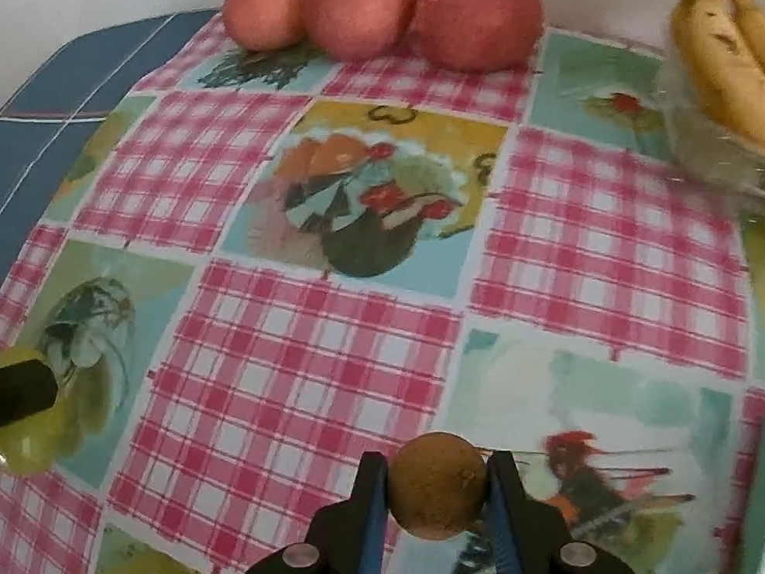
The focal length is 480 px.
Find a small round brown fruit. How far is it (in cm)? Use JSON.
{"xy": [435, 481], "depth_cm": 11.0}
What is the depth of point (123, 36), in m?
0.348
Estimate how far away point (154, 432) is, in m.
0.179
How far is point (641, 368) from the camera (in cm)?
17.9
